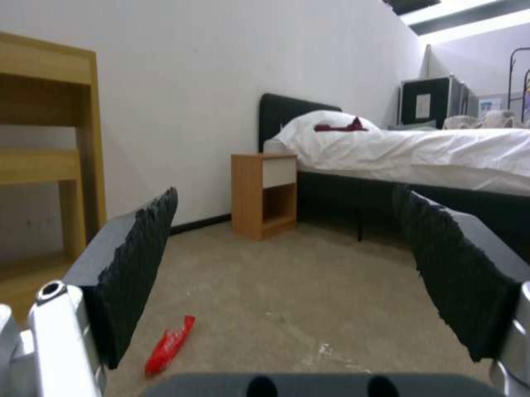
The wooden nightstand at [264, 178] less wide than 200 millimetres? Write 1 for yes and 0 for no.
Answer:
0
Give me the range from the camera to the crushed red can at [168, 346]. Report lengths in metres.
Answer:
0.799
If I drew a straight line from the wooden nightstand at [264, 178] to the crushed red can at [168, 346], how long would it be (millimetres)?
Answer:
1081
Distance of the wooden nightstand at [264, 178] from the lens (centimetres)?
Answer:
175.1
